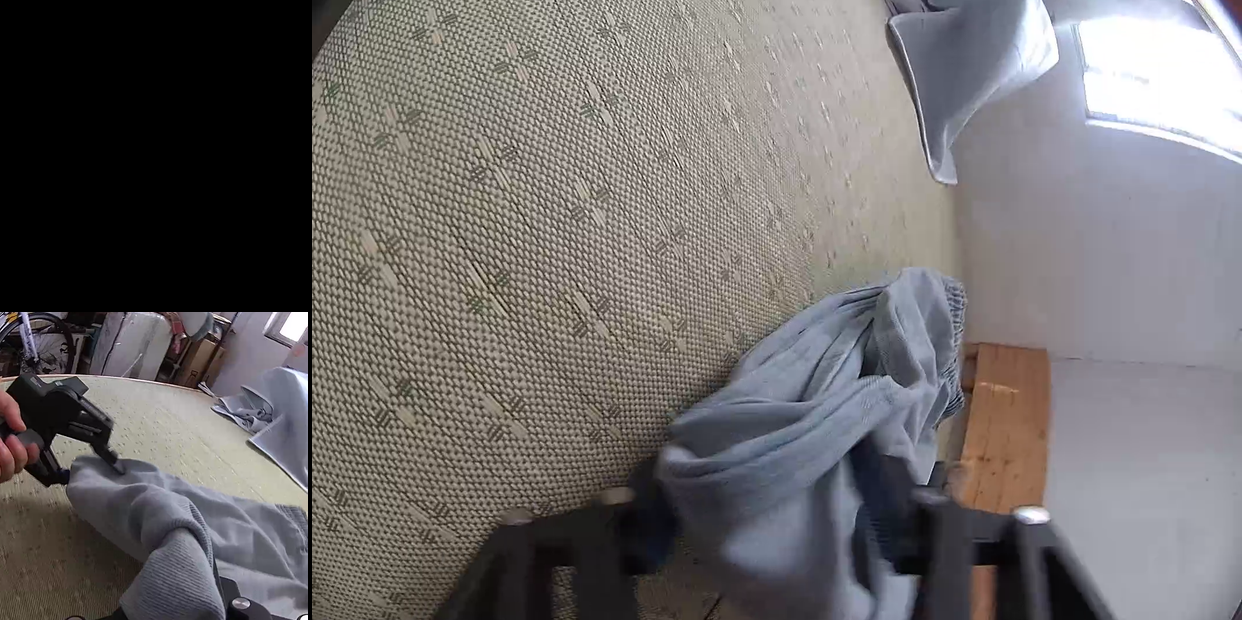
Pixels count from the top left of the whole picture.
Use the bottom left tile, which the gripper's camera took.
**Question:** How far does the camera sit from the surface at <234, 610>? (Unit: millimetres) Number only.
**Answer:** 66

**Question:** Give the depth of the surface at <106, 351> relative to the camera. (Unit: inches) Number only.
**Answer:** 44.9

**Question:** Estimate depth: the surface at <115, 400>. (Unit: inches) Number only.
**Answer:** 27.5

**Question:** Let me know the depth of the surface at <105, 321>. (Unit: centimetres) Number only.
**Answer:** 120.7

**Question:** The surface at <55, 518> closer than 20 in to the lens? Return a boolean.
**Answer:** True

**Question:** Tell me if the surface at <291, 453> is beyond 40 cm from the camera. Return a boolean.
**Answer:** True

